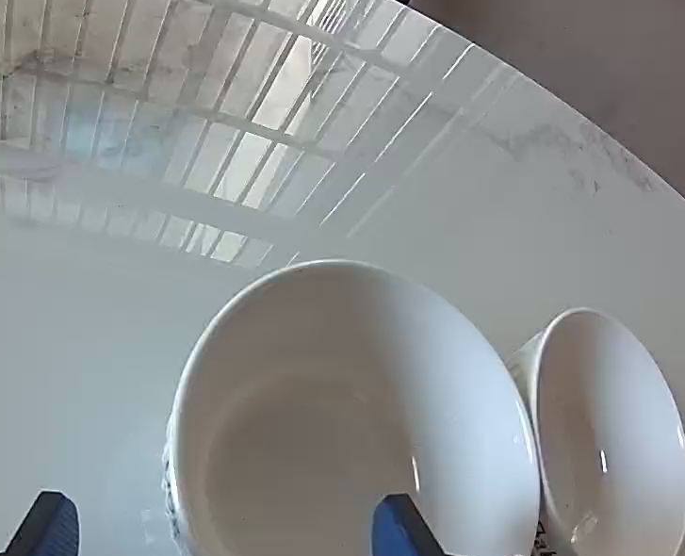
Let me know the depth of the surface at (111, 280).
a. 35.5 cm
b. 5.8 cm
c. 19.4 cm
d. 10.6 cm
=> c.
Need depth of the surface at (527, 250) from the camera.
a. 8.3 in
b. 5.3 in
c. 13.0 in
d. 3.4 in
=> c.
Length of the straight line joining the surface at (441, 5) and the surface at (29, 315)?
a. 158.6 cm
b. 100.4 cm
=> b.
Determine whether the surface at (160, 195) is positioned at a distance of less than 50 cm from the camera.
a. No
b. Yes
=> b.
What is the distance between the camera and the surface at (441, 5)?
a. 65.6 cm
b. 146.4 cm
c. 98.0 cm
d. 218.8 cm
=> c.
